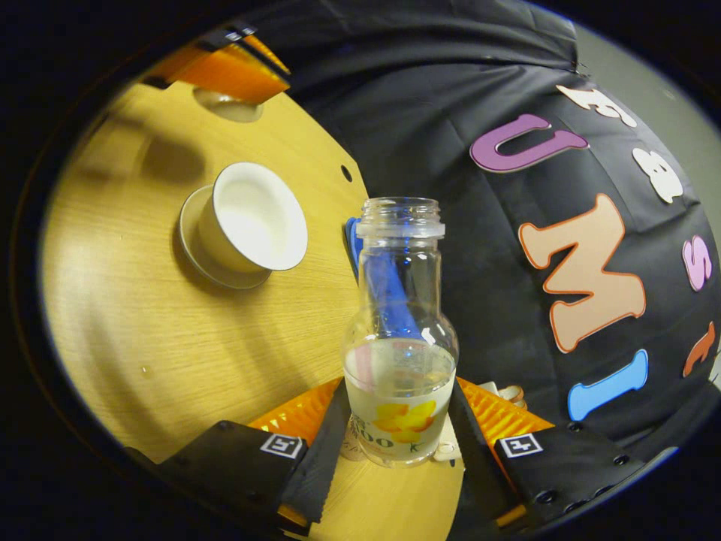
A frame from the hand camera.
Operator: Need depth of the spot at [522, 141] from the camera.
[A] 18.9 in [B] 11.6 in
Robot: A
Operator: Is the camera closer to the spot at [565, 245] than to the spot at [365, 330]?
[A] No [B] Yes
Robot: A
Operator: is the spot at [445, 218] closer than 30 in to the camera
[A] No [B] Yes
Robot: B
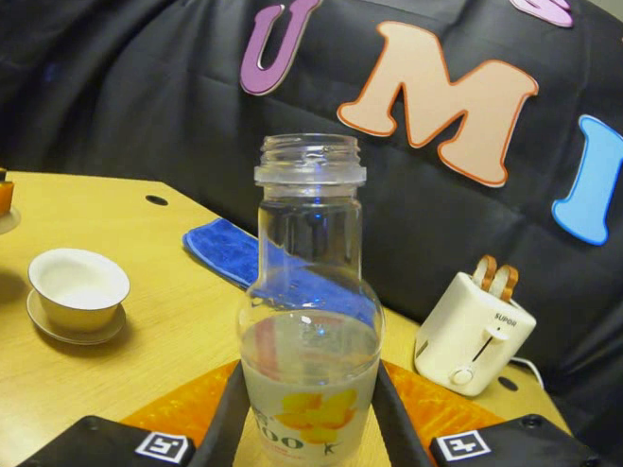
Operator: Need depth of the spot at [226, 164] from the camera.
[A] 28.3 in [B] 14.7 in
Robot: A
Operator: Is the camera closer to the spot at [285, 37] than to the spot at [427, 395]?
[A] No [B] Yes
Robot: A
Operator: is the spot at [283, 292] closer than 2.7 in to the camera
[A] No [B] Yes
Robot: A
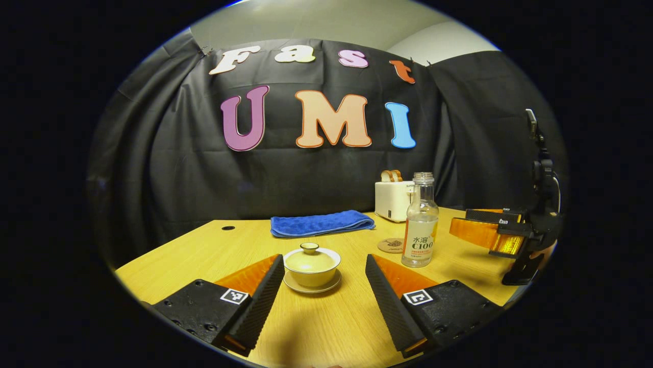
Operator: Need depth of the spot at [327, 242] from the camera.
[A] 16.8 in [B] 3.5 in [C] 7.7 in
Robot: A
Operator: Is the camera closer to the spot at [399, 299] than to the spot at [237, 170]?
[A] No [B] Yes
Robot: B
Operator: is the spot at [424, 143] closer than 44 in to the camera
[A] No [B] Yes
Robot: B
